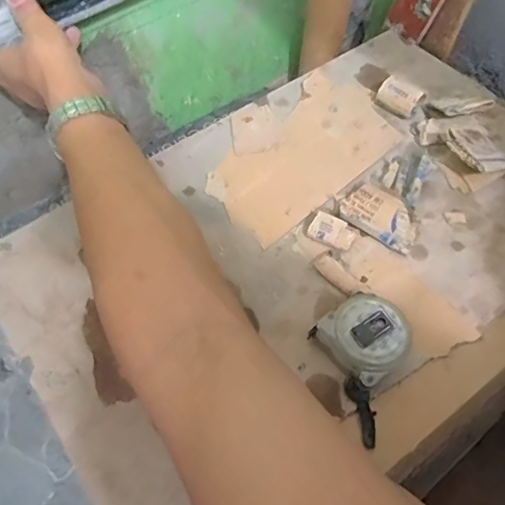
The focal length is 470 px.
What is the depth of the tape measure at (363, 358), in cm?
36.8
